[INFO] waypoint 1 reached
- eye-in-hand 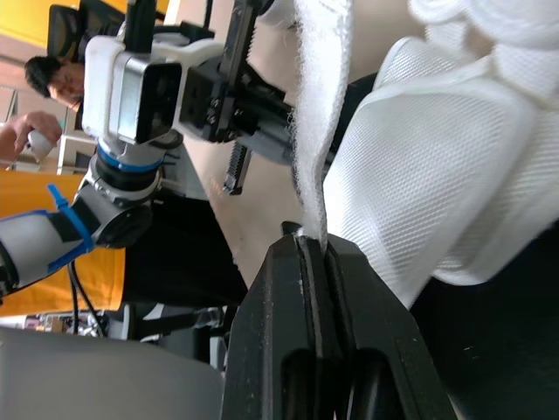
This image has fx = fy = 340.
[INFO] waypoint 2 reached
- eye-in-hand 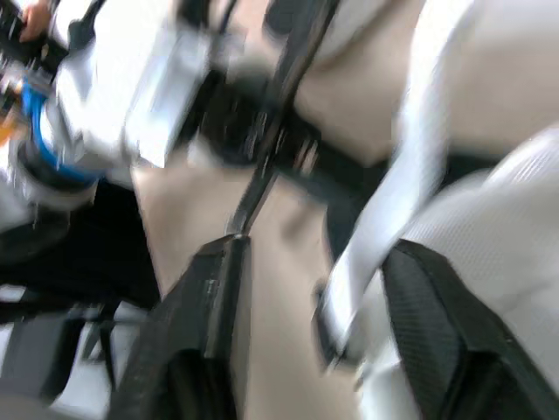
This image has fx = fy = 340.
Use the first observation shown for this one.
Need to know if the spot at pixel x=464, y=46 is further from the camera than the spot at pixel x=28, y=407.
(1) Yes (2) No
(2)

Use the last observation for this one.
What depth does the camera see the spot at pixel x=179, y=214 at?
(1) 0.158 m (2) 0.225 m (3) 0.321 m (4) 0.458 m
(3)

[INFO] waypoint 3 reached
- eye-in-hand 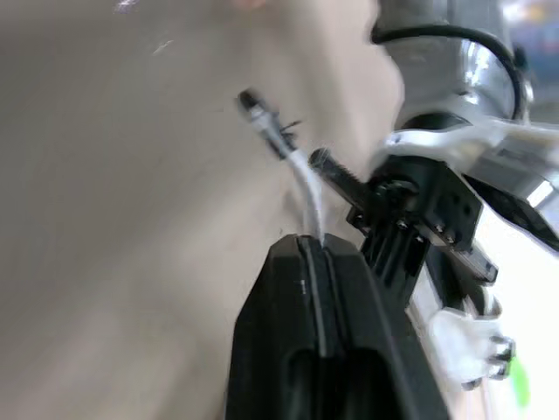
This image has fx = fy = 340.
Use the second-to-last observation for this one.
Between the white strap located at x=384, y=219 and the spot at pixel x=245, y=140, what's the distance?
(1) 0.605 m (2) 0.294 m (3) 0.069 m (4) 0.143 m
(3)

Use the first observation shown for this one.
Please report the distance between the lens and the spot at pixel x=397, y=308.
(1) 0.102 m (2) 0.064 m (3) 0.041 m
(2)

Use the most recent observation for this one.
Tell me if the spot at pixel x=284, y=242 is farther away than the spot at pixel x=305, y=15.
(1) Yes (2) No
(2)

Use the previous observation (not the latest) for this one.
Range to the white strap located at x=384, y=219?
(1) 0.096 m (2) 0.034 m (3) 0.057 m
(1)

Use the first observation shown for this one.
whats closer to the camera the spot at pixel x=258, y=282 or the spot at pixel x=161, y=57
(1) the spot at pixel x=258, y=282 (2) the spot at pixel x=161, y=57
(1)

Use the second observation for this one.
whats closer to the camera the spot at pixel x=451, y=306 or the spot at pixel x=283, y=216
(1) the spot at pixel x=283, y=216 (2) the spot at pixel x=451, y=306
(2)

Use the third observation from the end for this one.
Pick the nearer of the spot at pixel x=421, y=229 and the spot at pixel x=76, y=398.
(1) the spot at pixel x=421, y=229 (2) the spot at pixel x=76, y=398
(1)

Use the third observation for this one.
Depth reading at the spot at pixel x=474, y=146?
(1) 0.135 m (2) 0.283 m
(1)

